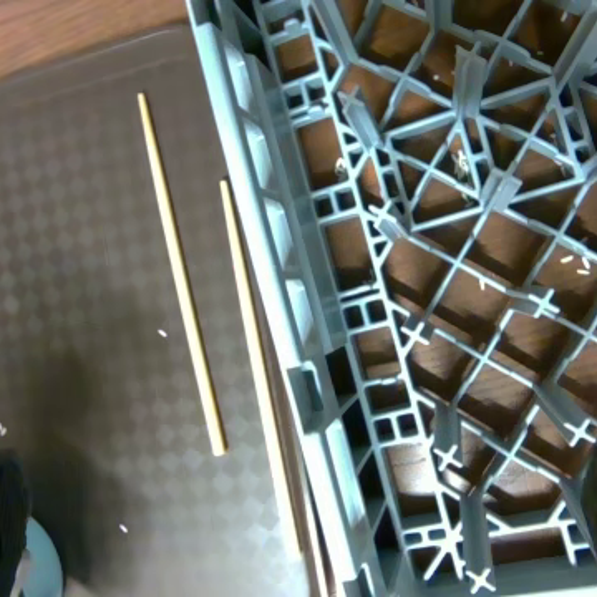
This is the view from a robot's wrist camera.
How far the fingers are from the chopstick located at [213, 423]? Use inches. 10 in
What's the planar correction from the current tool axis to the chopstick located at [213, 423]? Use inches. 3 in to the left, 6 in down
